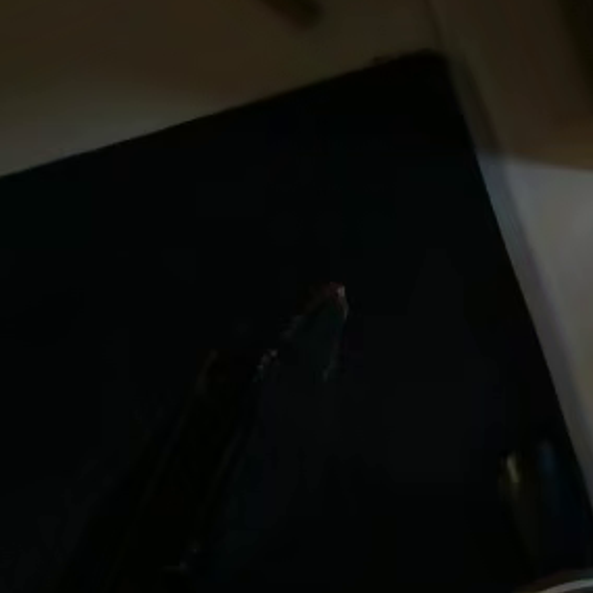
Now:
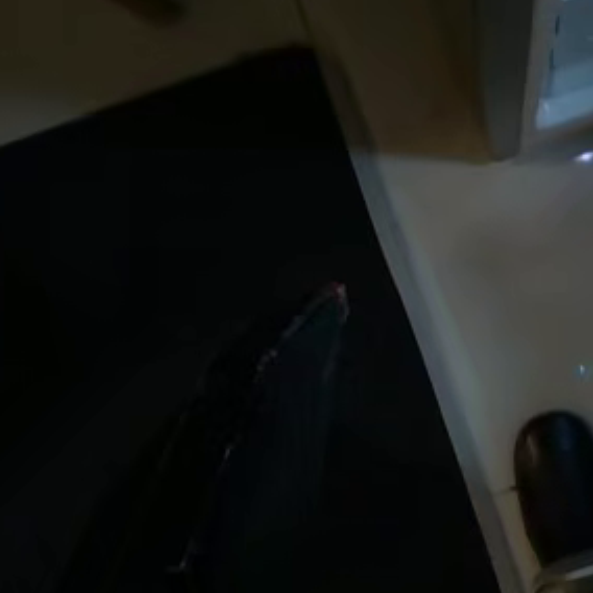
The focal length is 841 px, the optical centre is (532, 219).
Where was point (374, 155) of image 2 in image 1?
[502, 161]
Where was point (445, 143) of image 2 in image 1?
[571, 151]
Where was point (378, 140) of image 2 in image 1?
[506, 147]
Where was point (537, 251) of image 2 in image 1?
out of view
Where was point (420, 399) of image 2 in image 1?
[541, 400]
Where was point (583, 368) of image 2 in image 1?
out of view
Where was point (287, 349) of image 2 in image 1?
on the gripper
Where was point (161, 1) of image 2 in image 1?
[303, 3]
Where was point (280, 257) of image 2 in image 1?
[408, 257]
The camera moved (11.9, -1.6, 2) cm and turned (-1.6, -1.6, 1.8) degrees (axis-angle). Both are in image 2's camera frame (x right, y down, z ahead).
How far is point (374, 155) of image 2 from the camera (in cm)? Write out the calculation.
In image 1: (502, 161)
Lens distortion: small
Without the rotation = (502, 161) rotated by (1.6, 1.6, -1.8) degrees = (523, 138)
Parallax in x = 523 - 374 = 149 px
Pixels from centre = 523 - 532 = -9 px
Depth = (focal length × move right - pixels from centre × move ahead) / parallax = (841 × 11.9 - (-9) × 2) / 149 = (10007.9 - (-18)) / 149 = 10025.9 / 149 = 67.3 cm
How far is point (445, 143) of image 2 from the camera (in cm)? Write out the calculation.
In image 1: (571, 151)
Lens distortion: small
Without the rotation = (571, 151) rotated by (1.6, 1.6, -1.8) degrees = (592, 126)
Parallax in x = 592 - 445 = 147 px
Pixels from centre = 592 - 532 = 60 px
Depth = (focal length × move right - pixels from centre × move ahead) / parallax = (841 × 11.9 - 60 × 2) / 147 = (10007.9 - 120) / 147 = 9887.9 / 147 = 67.3 cm
